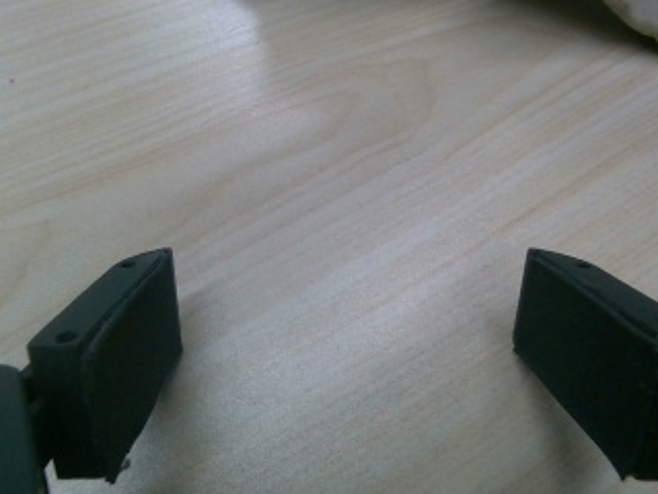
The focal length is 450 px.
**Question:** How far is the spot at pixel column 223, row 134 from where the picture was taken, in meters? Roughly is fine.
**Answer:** 0.13m

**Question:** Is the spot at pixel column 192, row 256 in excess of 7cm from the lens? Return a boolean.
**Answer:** True

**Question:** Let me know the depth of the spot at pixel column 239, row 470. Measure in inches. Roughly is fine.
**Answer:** 4in

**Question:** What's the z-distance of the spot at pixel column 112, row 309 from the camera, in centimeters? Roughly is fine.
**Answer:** 7cm

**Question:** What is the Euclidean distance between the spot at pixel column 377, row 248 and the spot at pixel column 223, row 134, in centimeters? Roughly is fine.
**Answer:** 6cm

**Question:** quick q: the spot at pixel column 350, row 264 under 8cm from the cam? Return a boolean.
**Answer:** False

